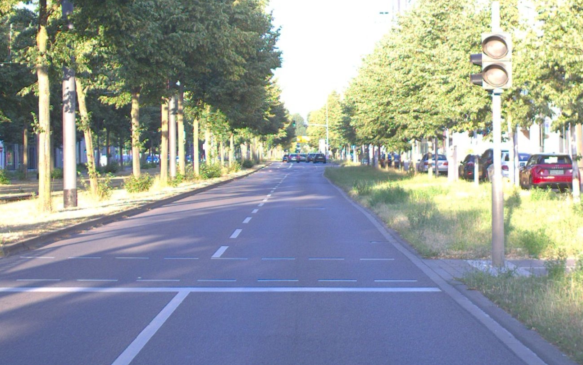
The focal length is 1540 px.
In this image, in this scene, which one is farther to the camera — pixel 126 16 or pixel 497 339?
pixel 126 16

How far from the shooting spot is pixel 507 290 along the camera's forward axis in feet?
54.3

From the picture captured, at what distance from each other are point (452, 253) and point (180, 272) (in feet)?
15.0

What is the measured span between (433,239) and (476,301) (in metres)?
9.43

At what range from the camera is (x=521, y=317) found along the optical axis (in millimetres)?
13960

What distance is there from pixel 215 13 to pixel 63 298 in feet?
124

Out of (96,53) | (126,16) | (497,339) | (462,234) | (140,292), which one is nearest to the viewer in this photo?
(497,339)

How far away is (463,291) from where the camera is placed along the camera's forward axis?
57.2 ft

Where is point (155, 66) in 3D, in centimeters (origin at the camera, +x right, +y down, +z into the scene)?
(-465, -392, 5268)

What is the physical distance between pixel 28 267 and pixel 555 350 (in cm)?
1087

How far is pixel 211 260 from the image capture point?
2232 centimetres

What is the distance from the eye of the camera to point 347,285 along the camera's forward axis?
711 inches

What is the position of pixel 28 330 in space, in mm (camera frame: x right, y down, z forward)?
(-2299, 1284, 13518)

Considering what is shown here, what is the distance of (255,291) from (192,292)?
0.71 m

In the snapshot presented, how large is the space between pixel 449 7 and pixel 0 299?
48.6 metres

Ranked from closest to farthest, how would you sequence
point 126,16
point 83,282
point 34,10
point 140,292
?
1. point 140,292
2. point 83,282
3. point 126,16
4. point 34,10

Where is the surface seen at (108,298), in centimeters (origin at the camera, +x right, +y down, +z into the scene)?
(-195, 122, 1645)

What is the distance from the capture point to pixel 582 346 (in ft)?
37.8

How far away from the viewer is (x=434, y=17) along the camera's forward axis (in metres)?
74.6

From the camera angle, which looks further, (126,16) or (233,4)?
(233,4)

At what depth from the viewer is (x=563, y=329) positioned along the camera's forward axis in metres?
12.6

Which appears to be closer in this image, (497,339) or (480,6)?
(497,339)

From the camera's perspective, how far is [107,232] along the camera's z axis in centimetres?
2989
